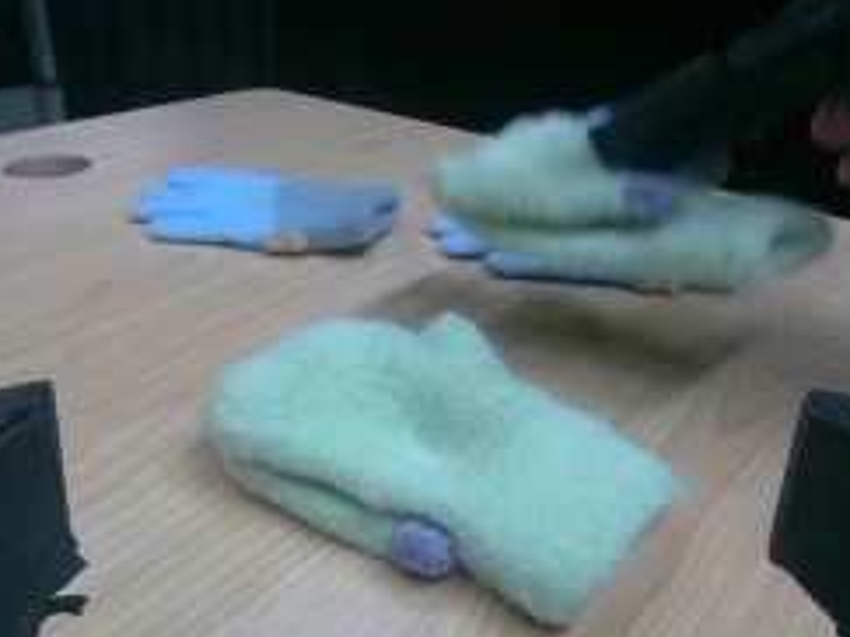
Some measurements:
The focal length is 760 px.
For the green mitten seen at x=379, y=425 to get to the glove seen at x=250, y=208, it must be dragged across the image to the left.
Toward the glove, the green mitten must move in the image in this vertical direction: up.
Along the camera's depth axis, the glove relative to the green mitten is farther.
